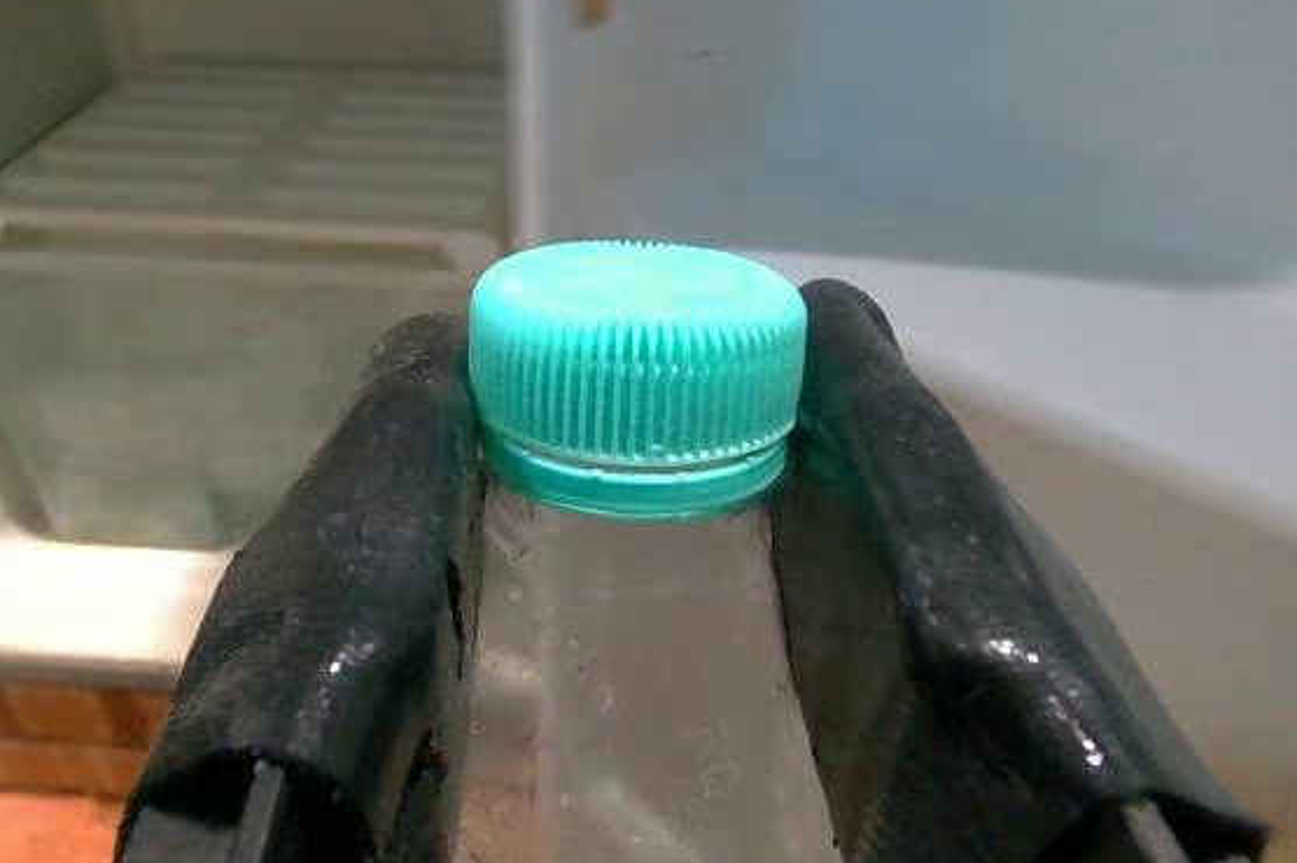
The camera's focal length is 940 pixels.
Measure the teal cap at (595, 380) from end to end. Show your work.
Real size ≈ 2.8 cm
Opposite edges: (470, 380), (801, 380)
Size in the image = 801 − 470 = 331 px
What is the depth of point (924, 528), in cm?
6.1
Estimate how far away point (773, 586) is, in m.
0.081
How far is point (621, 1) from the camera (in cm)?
19.2
